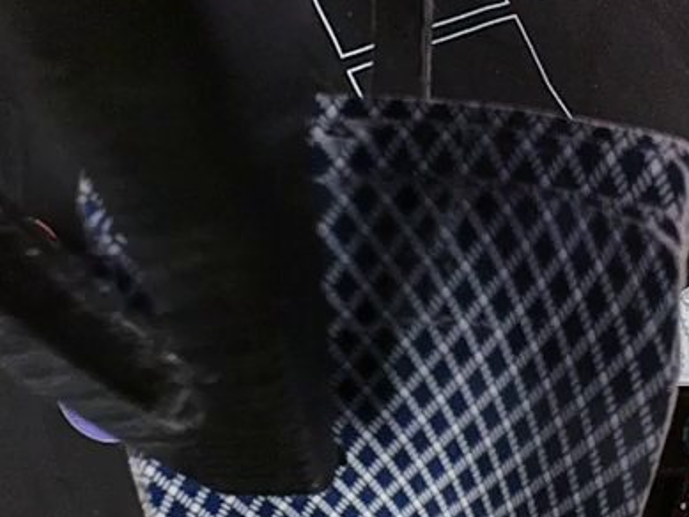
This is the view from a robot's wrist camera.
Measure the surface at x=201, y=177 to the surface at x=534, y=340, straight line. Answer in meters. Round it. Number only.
0.04
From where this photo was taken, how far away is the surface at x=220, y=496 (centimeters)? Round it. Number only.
7
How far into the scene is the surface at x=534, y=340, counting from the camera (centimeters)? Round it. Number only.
6
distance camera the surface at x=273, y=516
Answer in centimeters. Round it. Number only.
7
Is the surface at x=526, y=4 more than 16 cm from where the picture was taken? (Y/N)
Y
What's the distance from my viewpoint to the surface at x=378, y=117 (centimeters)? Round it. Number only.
5
